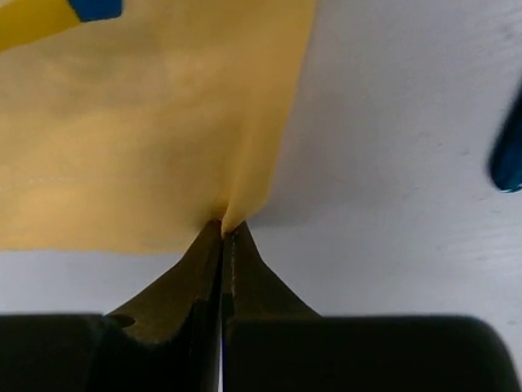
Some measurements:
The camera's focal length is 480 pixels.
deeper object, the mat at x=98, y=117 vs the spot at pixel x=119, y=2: the mat at x=98, y=117
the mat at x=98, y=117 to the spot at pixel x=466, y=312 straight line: 13.4 centimeters
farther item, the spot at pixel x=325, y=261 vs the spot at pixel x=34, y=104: the spot at pixel x=325, y=261
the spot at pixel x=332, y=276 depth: 16.4 centimeters
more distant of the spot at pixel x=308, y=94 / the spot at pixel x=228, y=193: the spot at pixel x=228, y=193
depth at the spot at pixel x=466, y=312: 16.4 centimeters
